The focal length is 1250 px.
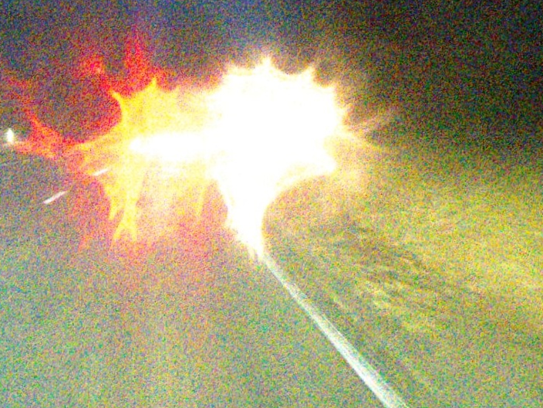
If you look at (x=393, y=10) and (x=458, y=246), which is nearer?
(x=458, y=246)

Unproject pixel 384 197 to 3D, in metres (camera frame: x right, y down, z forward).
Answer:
(1.58, -0.10, 17.82)

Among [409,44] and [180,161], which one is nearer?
[180,161]

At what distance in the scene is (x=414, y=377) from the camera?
7.75m

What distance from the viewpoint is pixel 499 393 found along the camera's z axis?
6661mm

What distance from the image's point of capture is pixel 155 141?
28.0 m

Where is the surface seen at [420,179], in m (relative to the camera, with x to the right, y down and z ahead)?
(2.03, -0.33, 17.38)

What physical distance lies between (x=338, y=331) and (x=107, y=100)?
19.2 metres

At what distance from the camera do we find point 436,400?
7.15m

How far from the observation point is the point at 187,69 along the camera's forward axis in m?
28.1

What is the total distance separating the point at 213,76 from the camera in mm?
27917

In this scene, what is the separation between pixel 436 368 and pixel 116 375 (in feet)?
6.51

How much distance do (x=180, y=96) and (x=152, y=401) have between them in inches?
833

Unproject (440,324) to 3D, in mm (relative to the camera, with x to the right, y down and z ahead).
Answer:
(1157, 784, 8824)

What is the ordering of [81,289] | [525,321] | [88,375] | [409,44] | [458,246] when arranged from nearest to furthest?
[88,375] < [525,321] < [81,289] < [458,246] < [409,44]

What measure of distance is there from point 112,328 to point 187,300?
1.79 metres

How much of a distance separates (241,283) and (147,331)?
3.13 meters

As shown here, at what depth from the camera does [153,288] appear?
1109 cm

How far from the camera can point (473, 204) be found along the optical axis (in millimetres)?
13973

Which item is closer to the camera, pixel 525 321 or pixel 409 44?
pixel 525 321

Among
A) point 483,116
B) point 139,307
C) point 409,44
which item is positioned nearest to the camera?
point 139,307

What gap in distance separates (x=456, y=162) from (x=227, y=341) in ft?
30.0

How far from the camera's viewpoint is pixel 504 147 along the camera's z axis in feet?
53.9
